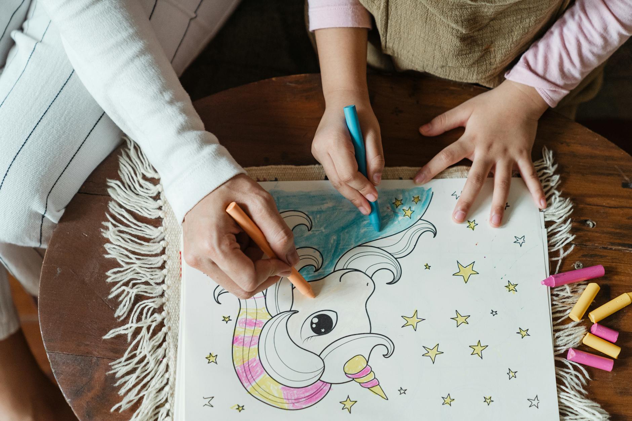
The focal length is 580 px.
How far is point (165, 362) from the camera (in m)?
0.449
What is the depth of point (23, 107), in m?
0.481
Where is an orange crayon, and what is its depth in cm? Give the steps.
Pixel: (265, 246)
Opposite edges: (229, 205), (312, 298)
Apparent size = √((312 - 229)² + (298 - 205)²) = 125 px
Actual size ≈ 9.3 cm
Distance = focal length × actual size / apparent size = 580 × 9.3 / 125 = 43.2 cm
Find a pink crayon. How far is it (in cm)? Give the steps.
Pixel: (574, 276)
Opposite edges: (540, 282), (605, 270)
Apparent size = √((605 - 540)² + (282 - 270)²) = 66 px
Actual size ≈ 5.4 cm
Distance = focal length × actual size / apparent size = 580 × 5.4 / 66 = 47.5 cm
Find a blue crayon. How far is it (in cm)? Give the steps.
Pixel: (361, 157)
Opposite edges: (348, 106), (379, 230)
Apparent size = √((379 - 348)² + (230 - 106)²) = 128 px
Actual size ≈ 10.4 cm
Distance = focal length × actual size / apparent size = 580 × 10.4 / 128 = 47.1 cm
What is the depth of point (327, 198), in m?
0.492
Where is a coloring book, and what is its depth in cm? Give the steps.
Pixel: (380, 317)
Opposite edges: (178, 349), (548, 289)
Apparent size = √((548 - 178)² + (349 - 289)²) = 375 px
Actual size ≈ 29.3 cm
Distance = focal length × actual size / apparent size = 580 × 29.3 / 375 = 45.3 cm
